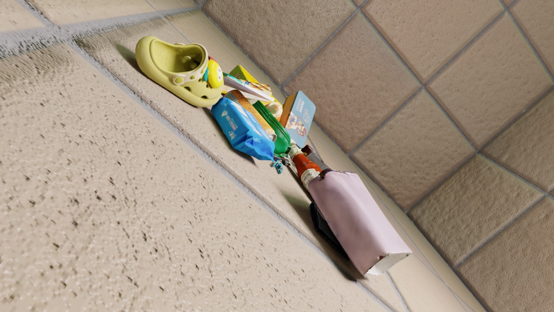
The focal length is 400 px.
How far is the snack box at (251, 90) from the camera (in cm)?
106.5
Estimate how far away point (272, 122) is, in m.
0.92
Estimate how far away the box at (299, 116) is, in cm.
116.2
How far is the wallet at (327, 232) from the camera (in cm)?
80.4
